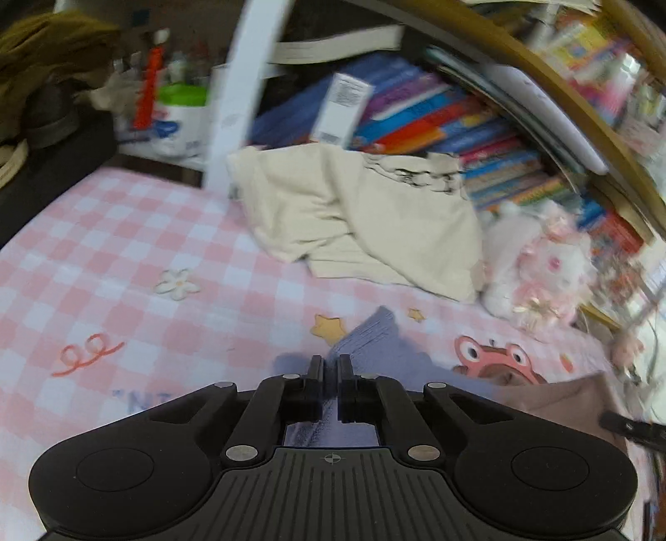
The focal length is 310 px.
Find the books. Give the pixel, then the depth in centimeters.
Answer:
[437,121], 36.3 centimeters

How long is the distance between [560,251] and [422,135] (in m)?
0.239

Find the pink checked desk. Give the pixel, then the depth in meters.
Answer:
(125, 250), 0.241 meters

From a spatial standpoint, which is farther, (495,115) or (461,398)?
(495,115)

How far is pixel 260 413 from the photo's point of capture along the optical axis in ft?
0.250

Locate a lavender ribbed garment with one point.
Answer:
(371, 337)

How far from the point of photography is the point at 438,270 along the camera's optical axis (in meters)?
0.360

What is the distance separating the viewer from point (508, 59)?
26.7cm

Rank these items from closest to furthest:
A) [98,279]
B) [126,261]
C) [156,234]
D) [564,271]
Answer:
[98,279], [126,261], [156,234], [564,271]

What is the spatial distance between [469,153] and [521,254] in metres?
0.161

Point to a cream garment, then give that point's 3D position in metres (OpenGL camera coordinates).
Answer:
[358,217], at (0.027, 0.077, -0.334)

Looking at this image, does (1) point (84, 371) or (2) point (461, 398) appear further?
(1) point (84, 371)

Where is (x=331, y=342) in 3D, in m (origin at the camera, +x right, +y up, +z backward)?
(-0.002, -0.046, -0.258)

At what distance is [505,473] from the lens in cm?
4.8

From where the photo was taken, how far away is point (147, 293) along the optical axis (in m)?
0.221

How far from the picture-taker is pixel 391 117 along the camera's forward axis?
0.363 m

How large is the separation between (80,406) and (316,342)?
19.0cm

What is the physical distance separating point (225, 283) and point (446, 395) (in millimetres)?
220

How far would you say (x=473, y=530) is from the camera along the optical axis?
0.036 meters

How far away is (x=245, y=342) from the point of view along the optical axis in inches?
8.93

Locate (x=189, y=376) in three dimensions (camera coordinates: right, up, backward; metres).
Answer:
(-0.098, -0.061, -0.189)
